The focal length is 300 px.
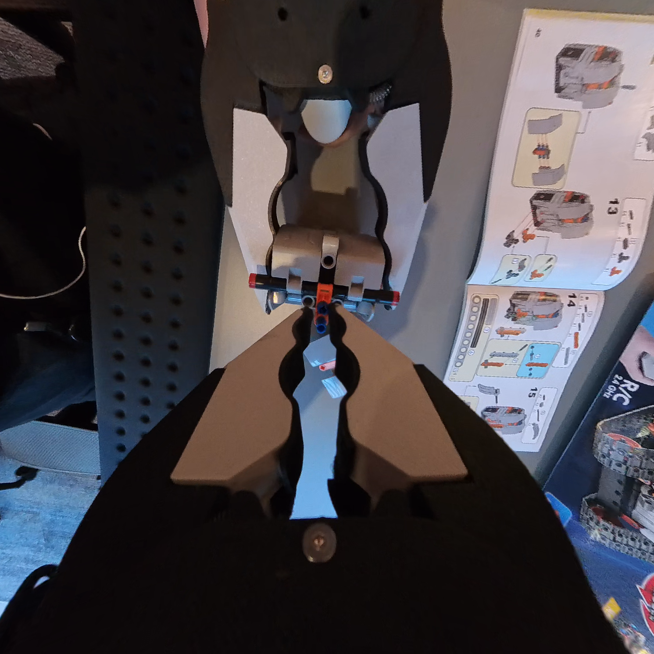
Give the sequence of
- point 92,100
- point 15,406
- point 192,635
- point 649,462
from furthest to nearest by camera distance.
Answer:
point 15,406
point 649,462
point 92,100
point 192,635

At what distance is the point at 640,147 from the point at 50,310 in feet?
1.60

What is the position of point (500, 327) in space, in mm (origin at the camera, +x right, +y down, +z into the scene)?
(158, 1, 272)

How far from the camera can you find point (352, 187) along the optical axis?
0.785ft

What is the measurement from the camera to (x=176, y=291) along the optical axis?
24.5cm

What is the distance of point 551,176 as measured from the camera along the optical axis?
0.23m

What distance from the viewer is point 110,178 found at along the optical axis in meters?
0.22

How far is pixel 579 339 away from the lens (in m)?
0.28

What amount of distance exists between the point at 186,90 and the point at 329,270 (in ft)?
0.54

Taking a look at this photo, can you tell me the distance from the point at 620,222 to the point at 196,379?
1.240 ft

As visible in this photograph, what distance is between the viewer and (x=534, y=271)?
0.818 feet

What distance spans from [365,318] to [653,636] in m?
0.37

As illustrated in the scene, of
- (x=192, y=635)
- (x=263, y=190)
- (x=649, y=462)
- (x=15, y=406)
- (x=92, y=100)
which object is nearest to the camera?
(x=192, y=635)

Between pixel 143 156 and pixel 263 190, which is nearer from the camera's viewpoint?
pixel 263 190

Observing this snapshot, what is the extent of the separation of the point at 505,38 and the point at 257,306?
26.4cm

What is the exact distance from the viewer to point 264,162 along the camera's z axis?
13.9 cm

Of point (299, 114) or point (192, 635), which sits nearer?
point (192, 635)

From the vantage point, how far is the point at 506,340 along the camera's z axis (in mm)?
278

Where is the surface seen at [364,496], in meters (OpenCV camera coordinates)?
(0.042, 0.189, 0.322)

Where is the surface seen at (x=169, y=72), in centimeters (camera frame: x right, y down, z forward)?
(-10.2, -16.4, 19.6)

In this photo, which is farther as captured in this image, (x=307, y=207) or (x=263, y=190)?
(x=307, y=207)

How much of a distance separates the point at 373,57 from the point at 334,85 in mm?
17

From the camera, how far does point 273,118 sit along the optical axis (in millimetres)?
141
